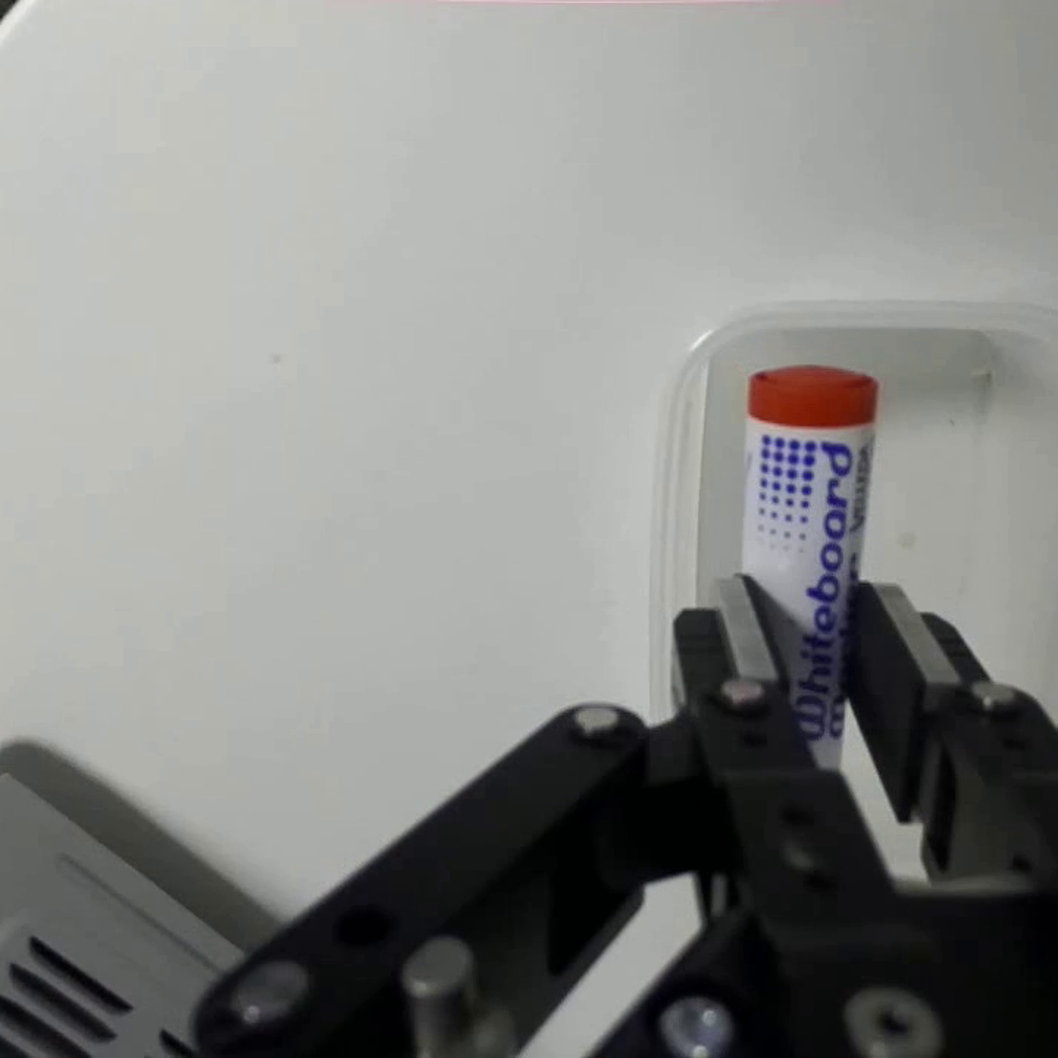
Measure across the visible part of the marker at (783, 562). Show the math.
Physical size ~ 1.8 cm
Edges: (742, 558), (857, 570)
Apparent size = sqrt((857 - 742)**2 + (570 - 558)**2) = 116 px
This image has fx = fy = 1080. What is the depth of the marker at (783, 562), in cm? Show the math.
Distance = focal length * physical size / apparent size = 1080 * 1.8 / 116 = 16.8 cm
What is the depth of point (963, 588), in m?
0.338
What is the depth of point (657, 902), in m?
0.388
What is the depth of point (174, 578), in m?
0.340
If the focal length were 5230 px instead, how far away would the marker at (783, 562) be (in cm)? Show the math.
Distance = focal length * physical size / apparent size = 5230 * 1.8 / 116 = 81.2 cm
